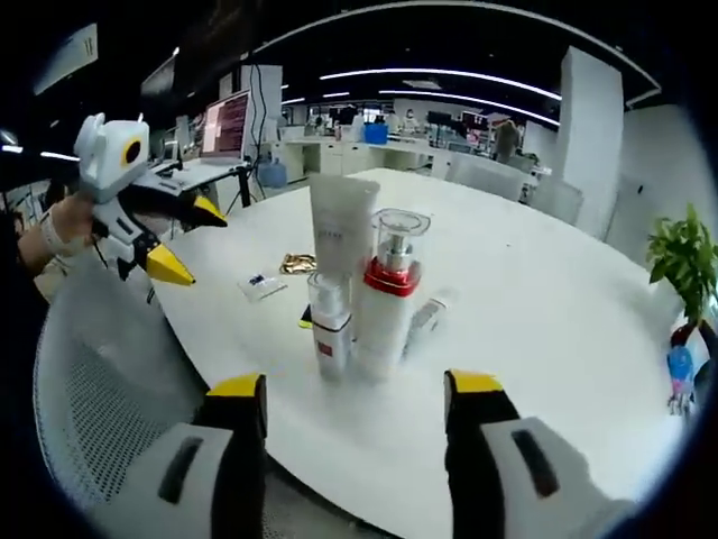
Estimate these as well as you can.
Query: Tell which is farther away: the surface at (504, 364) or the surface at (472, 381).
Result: the surface at (504, 364)
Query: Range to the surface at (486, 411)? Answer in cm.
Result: 6.3 cm
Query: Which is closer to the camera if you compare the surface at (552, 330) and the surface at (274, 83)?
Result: the surface at (552, 330)
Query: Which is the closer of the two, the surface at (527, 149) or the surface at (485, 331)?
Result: the surface at (485, 331)
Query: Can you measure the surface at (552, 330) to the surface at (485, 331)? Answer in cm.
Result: 13.5 cm
